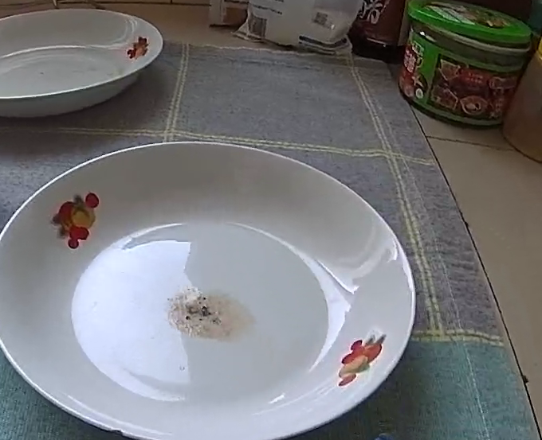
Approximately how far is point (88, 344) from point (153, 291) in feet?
0.137

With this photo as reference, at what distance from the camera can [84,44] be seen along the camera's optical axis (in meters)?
0.469

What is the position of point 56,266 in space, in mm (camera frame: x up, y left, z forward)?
(-21, 98, 260)

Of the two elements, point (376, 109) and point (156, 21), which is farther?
point (156, 21)

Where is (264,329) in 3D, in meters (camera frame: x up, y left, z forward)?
(-0.047, 0.003, 0.254)

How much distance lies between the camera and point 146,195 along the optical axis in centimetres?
30.1

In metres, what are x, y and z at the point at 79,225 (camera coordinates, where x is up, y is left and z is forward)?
(-0.002, 0.093, 0.280)

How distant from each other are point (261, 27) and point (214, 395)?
38.7cm

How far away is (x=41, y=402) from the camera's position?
215 mm

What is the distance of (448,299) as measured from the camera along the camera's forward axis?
0.291 m

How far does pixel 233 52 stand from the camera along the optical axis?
50.2cm

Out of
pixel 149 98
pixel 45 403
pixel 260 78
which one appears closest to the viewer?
pixel 45 403

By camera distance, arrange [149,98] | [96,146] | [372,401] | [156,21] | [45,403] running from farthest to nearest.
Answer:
[156,21] → [149,98] → [96,146] → [372,401] → [45,403]

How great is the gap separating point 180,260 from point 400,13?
34.2 centimetres

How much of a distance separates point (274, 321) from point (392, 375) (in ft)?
0.188

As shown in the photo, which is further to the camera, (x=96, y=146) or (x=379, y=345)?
(x=96, y=146)

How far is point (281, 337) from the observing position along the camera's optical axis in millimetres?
251

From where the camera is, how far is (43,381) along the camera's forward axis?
7.54 inches

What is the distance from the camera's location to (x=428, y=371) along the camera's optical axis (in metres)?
0.255

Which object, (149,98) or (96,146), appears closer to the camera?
(96,146)

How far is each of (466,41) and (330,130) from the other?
125 mm

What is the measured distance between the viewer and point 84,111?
39.8 cm

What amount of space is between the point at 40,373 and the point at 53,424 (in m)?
0.027
